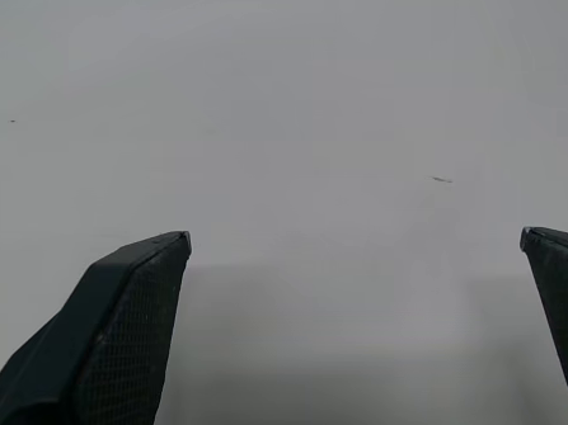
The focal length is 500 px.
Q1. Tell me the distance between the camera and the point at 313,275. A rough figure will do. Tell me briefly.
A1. Looks like 13 cm.

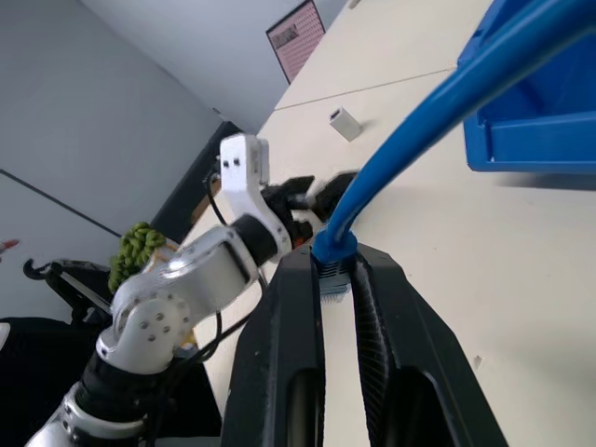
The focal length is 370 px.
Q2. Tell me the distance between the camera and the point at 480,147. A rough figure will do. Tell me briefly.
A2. Looks like 20 cm.

